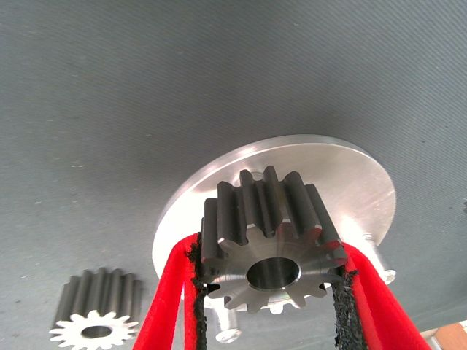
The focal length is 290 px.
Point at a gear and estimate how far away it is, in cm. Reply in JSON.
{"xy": [271, 248], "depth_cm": 7.6}
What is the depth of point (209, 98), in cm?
10.5
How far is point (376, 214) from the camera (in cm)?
16.1
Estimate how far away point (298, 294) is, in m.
0.087
